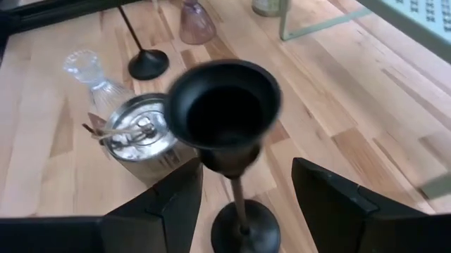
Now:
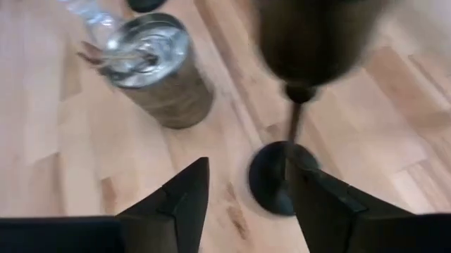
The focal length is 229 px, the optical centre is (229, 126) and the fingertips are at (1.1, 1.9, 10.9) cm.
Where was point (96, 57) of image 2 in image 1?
[99, 128]
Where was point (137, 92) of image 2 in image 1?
[132, 163]
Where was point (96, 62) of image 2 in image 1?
[98, 134]
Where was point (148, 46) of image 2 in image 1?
[147, 120]
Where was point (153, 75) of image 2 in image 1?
[149, 149]
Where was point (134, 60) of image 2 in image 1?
[134, 133]
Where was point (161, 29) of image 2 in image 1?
[159, 106]
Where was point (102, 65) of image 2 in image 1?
[104, 136]
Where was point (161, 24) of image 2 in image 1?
[159, 102]
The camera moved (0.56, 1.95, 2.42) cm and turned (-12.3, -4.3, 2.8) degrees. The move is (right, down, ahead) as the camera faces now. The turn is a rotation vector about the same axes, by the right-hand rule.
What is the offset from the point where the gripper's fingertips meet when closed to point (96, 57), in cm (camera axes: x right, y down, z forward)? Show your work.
Same point in image 1: (99, 128)
Lens distortion: small
Without the rotation = (99, 128) rotated by (12.3, 4.3, -2.8) degrees = (118, 85)
Disparity in y = 85 − 57 = 28 px
Pixels from centre = 85 − 126 = -41 px
Depth = (focal length × move down − pixels from centre × move ahead) ÷ disparity = (229 × 1.95 − (-41) × 2.42) ÷ 28 = (446.55 − (-99.22)) ÷ 28 = 545.77 ÷ 28 = 19.5 cm
Right of the camera = (x − centre x) × depth ÷ focal length = (96 − 229) × 19.5 ÷ 229 = -11.3 cm
Down from the camera = (y − centre y) × depth ÷ focal length = (57 − 126) × 19.5 ÷ 229 = -5.9 cm
Offset = (right, down, depth) − fingertips = (-11.3, -5.9, 19.5) − (1.1, 1.9, 10.9) = (-12.4, -7.8, 8.6) cm
Would the fingertips close on that exact spot? no
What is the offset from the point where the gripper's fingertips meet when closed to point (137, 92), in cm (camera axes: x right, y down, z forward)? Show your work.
Same point in image 1: (132, 163)
Lens distortion: small
Without the rotation = (132, 163) rotated by (12.3, 4.3, -2.8) degrees = (153, 117)
Disparity in y = 117 − 92 = 25 px
Pixels from centre = 117 − 126 = -9 px
Depth = (focal length × move down − pixels from centre × move ahead) ÷ disparity = (229 × 1.95 − (-9) × 2.42) ÷ 25 = (446.55 − (-21.78)) ÷ 25 = 468.33 ÷ 25 = 18.7 cm
Right of the camera ≈ -7.7 cm
Down from the camera ≈ -2.9 cm
Offset = (right, down, depth) − fingertips = (-7.7, -2.9, 18.7) − (1.1, 1.9, 10.9) = (-8.8, -4.8, 7.8) cm
Would the fingertips close on that exact spot? no
